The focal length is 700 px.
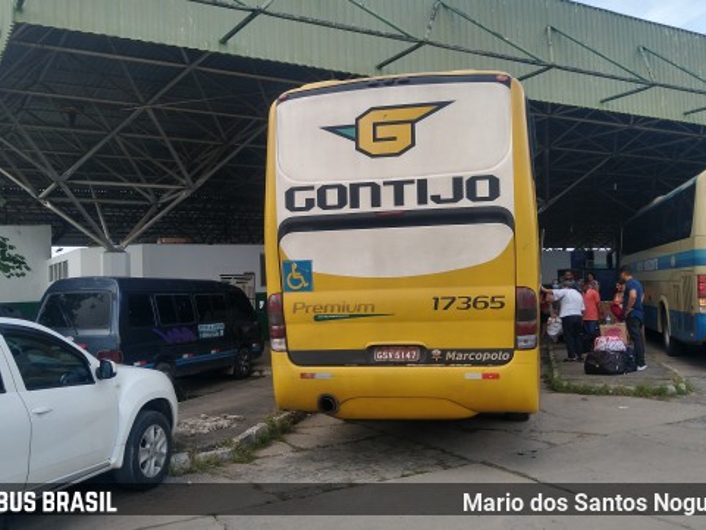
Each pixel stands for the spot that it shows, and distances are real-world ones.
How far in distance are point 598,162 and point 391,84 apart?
22148 millimetres

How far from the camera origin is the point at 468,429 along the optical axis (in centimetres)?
867

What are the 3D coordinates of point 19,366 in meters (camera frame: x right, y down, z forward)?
(-2.49, 0.76, 5.28)

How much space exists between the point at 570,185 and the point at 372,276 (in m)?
24.8

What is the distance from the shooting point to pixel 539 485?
6.35 meters

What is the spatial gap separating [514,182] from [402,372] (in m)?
2.05

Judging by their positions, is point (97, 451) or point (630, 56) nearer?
point (97, 451)

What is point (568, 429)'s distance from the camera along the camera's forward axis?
28.0 ft

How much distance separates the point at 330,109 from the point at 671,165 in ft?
80.8

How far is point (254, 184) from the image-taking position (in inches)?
1144

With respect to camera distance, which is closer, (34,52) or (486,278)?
(486,278)

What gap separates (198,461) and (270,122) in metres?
3.59

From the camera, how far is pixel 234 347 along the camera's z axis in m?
14.3

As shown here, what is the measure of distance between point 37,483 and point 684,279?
1225 centimetres

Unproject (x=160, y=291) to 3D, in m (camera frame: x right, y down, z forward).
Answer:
(-3.23, 0.44, 11.87)

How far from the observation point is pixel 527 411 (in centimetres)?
654

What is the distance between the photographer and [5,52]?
1276 cm

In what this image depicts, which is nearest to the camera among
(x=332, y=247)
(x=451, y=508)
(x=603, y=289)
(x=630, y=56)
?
(x=451, y=508)

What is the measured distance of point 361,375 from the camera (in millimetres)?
6710

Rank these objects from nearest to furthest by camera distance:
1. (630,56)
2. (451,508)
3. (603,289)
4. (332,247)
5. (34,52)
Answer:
(451,508)
(332,247)
(34,52)
(630,56)
(603,289)

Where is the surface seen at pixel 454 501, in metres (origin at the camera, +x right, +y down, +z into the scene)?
(0.86, 2.01, 5.94)

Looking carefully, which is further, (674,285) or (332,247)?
(674,285)

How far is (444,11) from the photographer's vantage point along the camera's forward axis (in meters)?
16.5
